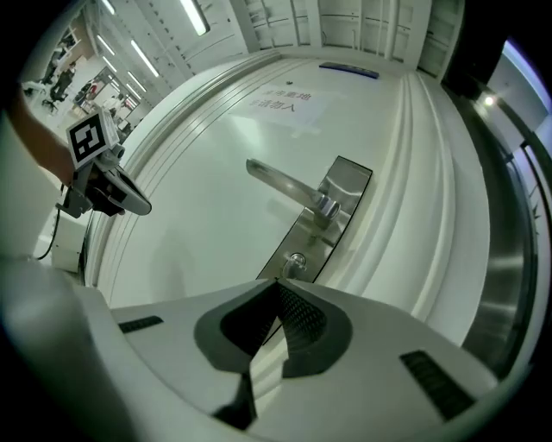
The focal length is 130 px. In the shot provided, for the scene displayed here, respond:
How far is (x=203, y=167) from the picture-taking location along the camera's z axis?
0.297 metres

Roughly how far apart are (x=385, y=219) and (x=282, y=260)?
0.160m

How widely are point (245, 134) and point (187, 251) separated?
1.031 feet

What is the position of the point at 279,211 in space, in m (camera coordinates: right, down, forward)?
(0.003, -0.010, 0.216)

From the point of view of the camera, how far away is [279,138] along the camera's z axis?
27.2 cm

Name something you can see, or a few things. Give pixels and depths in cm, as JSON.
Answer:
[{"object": "lever", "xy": [280, 181], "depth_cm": 15.2}, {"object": "plate", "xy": [349, 179], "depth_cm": 20.3}]

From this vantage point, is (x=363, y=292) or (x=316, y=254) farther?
(x=316, y=254)

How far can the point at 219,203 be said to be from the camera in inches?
9.78

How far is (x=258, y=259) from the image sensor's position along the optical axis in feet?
0.650

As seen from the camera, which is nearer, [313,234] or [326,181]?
[313,234]

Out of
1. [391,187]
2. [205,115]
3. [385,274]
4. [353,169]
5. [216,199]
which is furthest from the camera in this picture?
[205,115]

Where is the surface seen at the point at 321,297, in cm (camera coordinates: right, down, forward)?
(2.7, 5.0, 7.3)

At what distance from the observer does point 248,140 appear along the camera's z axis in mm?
292

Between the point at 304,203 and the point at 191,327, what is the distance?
14.0 cm

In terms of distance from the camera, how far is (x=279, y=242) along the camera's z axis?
200mm

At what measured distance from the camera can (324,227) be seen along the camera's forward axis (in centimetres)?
18.4

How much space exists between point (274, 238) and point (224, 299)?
0.453 feet

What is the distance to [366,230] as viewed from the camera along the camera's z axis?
159mm
